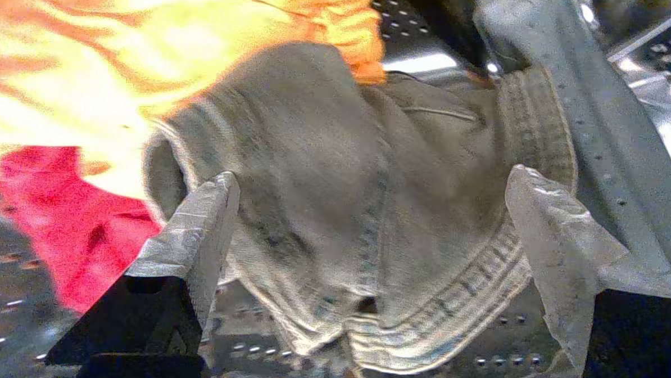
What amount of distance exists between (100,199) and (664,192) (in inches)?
12.58

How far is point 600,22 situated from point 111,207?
0.352 meters

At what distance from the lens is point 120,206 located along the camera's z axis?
22.0 cm

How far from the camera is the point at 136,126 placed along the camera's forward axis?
20.6 centimetres

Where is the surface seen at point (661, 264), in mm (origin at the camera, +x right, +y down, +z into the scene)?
(159, 36, 173)

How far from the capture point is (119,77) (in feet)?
0.683

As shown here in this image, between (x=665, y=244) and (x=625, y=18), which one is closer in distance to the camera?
(x=665, y=244)

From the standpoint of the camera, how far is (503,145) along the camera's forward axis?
0.214 metres

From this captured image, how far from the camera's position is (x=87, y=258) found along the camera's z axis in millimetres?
213

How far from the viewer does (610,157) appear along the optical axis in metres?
0.209

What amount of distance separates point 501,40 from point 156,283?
28.1 centimetres

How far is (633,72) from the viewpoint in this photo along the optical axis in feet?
0.826

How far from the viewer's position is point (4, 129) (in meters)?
0.205

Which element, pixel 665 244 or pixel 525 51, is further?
pixel 525 51

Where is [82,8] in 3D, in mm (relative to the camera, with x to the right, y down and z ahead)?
(-149, -107, 220)

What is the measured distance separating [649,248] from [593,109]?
0.094 metres

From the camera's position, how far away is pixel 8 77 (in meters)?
0.205

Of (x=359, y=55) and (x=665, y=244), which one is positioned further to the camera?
(x=359, y=55)

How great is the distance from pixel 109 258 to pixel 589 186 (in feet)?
0.914

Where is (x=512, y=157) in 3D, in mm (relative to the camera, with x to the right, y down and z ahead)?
(103, -18, 210)
